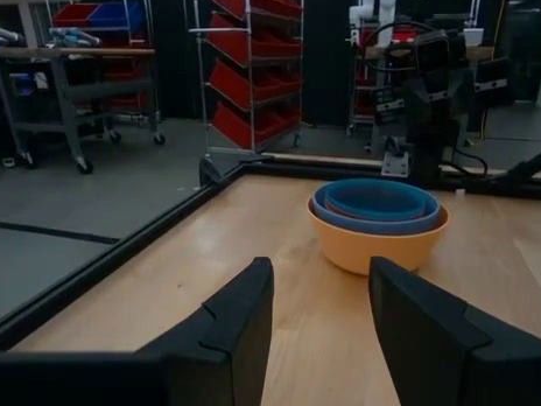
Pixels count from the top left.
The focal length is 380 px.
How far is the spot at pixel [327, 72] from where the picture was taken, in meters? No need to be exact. about 4.1 m
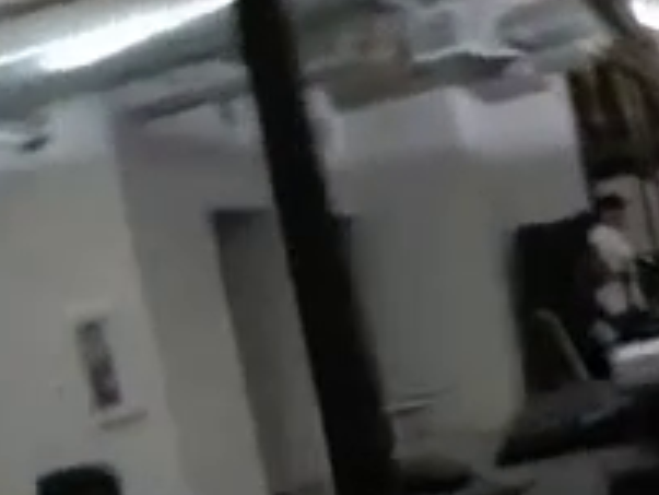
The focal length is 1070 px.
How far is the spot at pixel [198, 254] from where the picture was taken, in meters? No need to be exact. about 6.0 m
